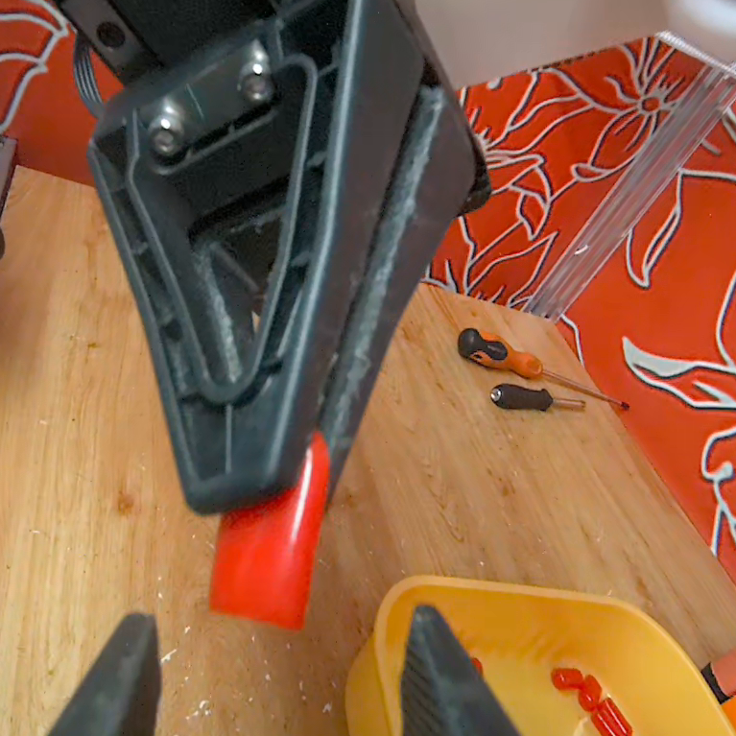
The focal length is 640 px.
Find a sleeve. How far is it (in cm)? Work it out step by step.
Location: (261, 559)
Endpoints: (226, 516), (319, 534)
Apparent span = √((319 - 226)² + (534 - 516)²) = 95 px
Physical span ≈ 1.2 cm
Depth = focal length × physical span / apparent span = 640 × 1.2 / 95 = 8.1 cm
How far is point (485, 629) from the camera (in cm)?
42.0
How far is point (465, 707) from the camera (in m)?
0.073
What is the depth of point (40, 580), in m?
0.356
